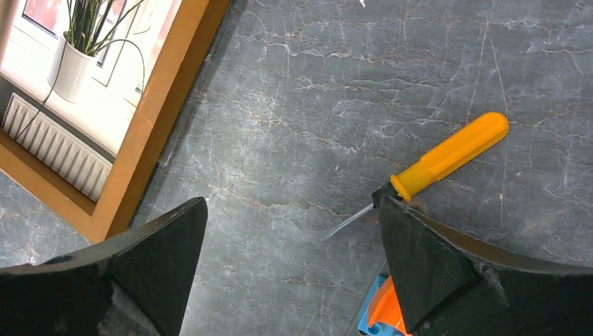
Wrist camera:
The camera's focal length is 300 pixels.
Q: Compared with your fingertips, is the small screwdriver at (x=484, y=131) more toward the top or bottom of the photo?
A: top
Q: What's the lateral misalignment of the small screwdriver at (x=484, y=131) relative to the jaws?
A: right 11.2 centimeters
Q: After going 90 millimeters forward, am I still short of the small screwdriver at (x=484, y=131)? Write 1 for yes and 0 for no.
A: 0
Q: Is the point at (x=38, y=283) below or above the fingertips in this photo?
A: below
